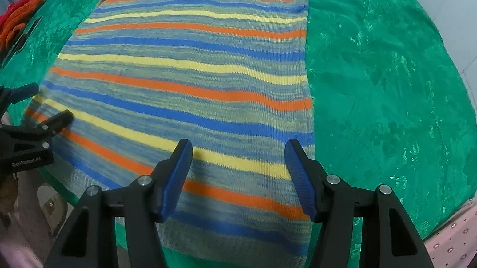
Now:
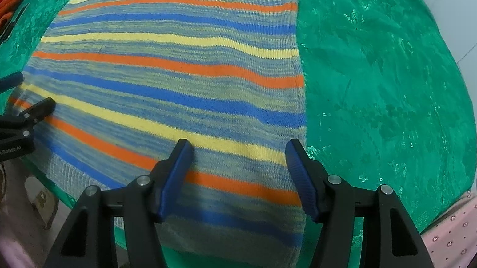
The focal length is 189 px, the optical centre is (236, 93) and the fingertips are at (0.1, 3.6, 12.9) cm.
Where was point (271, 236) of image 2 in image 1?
[280, 245]
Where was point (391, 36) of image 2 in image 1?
[394, 55]
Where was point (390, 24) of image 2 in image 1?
[394, 43]
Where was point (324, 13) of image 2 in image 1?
[331, 37]
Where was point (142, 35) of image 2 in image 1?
[162, 60]
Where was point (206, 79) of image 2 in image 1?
[224, 104]
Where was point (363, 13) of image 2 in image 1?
[368, 34]
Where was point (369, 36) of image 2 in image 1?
[373, 56]
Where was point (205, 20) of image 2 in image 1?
[221, 48]
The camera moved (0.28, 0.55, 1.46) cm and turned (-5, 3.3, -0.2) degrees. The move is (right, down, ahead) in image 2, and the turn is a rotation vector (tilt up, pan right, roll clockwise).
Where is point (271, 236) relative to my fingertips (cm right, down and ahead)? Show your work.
In image 1: (280, 245)
Lens distortion: too large to triangulate
Depth ~ 9.1 cm
Right of the camera ~ 2.1 cm
Down from the camera ~ 8.8 cm
Offset = (right, down, depth) - fingertips = (2.1, 8.8, 9.1) - (0.1, 3.6, 12.9) = (2.0, 5.2, -3.8) cm
Would the fingertips close on that exact spot? no
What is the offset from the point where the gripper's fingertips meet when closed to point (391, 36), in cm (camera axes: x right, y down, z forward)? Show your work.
In image 1: (394, 55)
Lens distortion: large, but it has little effect on this depth
With the camera's turn undone = (394, 55) rotated by (5, -3.3, 0.2) degrees = (380, 40)
Disparity in x = 380 - 391 = -11 px
Pixels from centre = 380 - 236 = 144 px
Depth = (focal length * move right - pixels from centre * move ahead) / disparity = (189 * 0.28 - 144 * 1.46) / (-11) = (52.92 - 210.24) / (-11) = -157.32 / (-11) = 14.3 cm
Right of the camera ~ 16.3 cm
Down from the camera ~ -6.0 cm
Offset = (right, down, depth) - fingertips = (16.3, -6.0, 14.3) - (0.1, 3.6, 12.9) = (16.2, -9.6, 1.4) cm
Would the fingertips close on that exact spot? no
